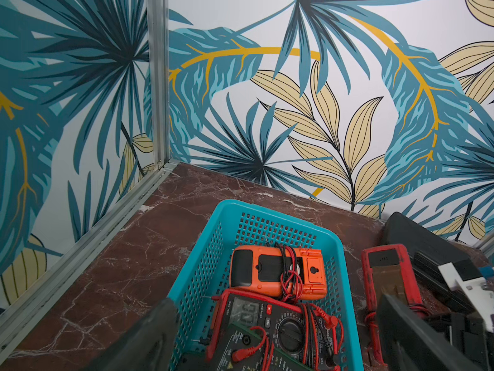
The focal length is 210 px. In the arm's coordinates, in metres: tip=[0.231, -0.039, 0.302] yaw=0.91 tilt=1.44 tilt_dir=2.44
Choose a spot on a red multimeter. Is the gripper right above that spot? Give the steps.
Red multimeter: pixel (247, 308)
Spot straight below the gripper: below the picture
Offset right in the picture ≈ 0.024 m
Offset up in the picture ≈ 0.097 m
Picture right, in the arm's axes = (cos(yaw), sin(yaw)) = (cos(0.91), sin(0.91)) = (0.614, 0.790)
Picture up, in the arm's axes = (-sin(yaw), cos(yaw)) = (-0.790, 0.614)
Move = offset right * picture right + offset up * picture up = 0.024 * (0.614, 0.790) + 0.097 * (-0.790, 0.614) = (-0.062, 0.079) m
Target = tip + move = (0.231, -0.039) + (-0.062, 0.079) = (0.169, 0.040) m
Distance to move = sqrt((-0.062)^2 + 0.079^2) = 0.100 m
Lined up (within 0.02 m)? 0.100 >= 0.02, so no
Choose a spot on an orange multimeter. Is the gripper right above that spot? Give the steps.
Orange multimeter: pixel (257, 267)
Spot straight below the gripper: below the picture
Offset right in the picture ≈ 0.036 m
Offset up in the picture ≈ 0.170 m
Picture right, in the arm's axes = (cos(yaw), sin(yaw)) = (cos(0.91), sin(0.91)) = (0.614, 0.790)
Picture up, in the arm's axes = (-sin(yaw), cos(yaw)) = (-0.790, 0.614)
Move = offset right * picture right + offset up * picture up = 0.036 * (0.614, 0.790) + 0.170 * (-0.790, 0.614) = (-0.112, 0.133) m
Target = tip + move = (0.231, -0.039) + (-0.112, 0.133) = (0.119, 0.094) m
Distance to move = sqrt((-0.112)^2 + 0.133^2) = 0.174 m
Lined up (within 0.02 m)? 0.174 >= 0.02, so no
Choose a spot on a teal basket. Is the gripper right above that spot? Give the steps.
Teal basket: pixel (241, 222)
Spot straight below the gripper: below the picture
Offset right in the picture ≈ -0.003 m
Offset up in the picture ≈ 0.275 m
Picture right, in the arm's axes = (cos(yaw), sin(yaw)) = (cos(0.91), sin(0.91)) = (0.614, 0.790)
Picture up, in the arm's axes = (-sin(yaw), cos(yaw)) = (-0.790, 0.614)
Move = offset right * picture right + offset up * picture up = -0.003 * (0.614, 0.790) + 0.275 * (-0.790, 0.614) = (-0.219, 0.166) m
Target = tip + move = (0.231, -0.039) + (-0.219, 0.166) = (0.012, 0.127) m
Distance to move = sqrt((-0.219)^2 + 0.166^2) = 0.275 m
Lined up (within 0.02 m)? 0.275 >= 0.02, so no
